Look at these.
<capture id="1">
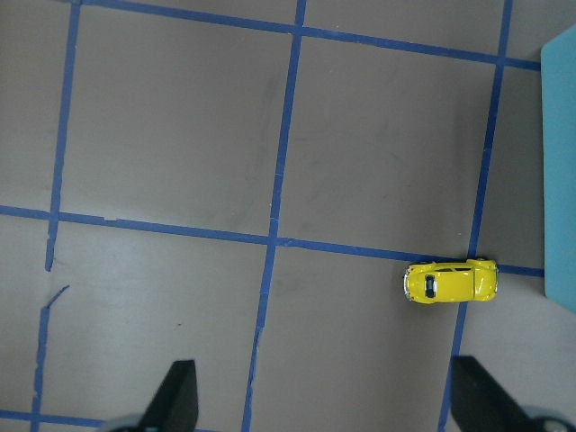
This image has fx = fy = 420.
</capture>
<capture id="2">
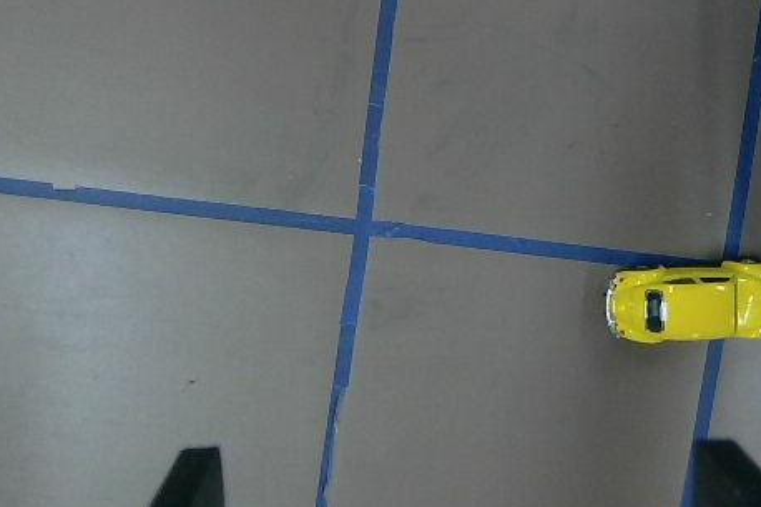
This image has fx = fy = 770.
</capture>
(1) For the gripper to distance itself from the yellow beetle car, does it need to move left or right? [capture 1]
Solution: left
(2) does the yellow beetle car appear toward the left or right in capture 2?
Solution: right
